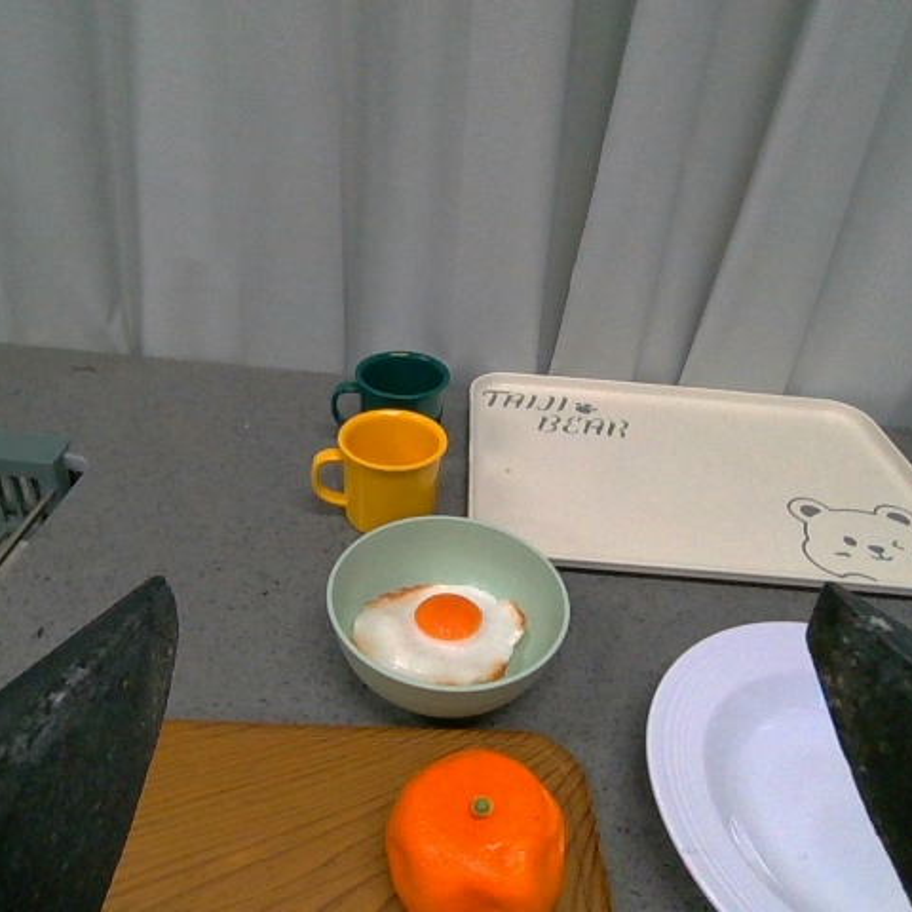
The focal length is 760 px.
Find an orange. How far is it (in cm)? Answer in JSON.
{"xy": [475, 833], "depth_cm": 29.3}
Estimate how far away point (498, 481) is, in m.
0.61
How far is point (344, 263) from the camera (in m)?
0.70
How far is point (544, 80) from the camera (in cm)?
59.0
